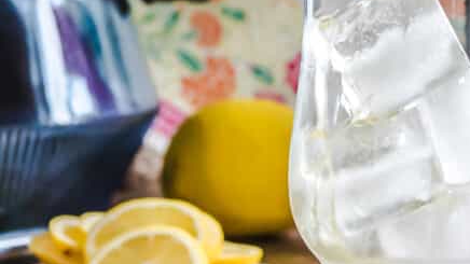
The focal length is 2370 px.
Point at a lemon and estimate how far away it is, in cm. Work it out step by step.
Location: (151, 217)
Edge pixels: (92, 227), (217, 222)
Apparent span = √((217 − 92)² + (227 − 222)²) = 125 px
True span ≈ 5.0 cm
Distance = focal length × true span / apparent span = 2370 × 5.0 / 125 = 94.8 cm
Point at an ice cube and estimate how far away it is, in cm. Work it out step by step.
Location: (394, 46)
Edge pixels: (342, 95), (440, 4)
Apparent span = √((440 − 342)² + (95 − 4)²) = 134 px
True span ≈ 3.9 cm
Distance = focal length × true span / apparent span = 2370 × 3.9 / 134 = 69.0 cm
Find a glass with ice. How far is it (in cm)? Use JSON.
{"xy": [434, 180], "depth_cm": 69.3}
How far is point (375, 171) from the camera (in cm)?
69.3
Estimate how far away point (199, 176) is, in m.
1.06
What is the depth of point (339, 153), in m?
0.70
